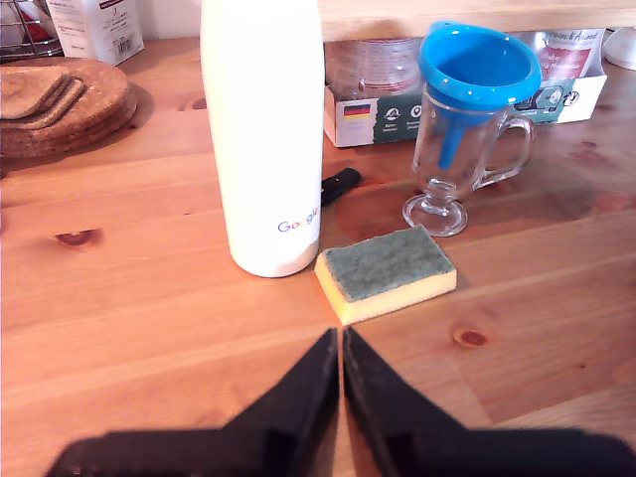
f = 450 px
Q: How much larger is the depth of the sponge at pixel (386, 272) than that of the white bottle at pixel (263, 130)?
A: The sponge at pixel (386, 272) is 0.050 m farther back.
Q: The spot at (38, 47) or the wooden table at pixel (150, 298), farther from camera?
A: The farther one is the spot at (38, 47).
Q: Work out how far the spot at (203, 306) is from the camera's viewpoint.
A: The camera is 0.308 m from the spot at (203, 306).
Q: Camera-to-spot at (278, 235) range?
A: Around 0.300 m.
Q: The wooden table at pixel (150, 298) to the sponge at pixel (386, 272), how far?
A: Best guess: 0.164 m.
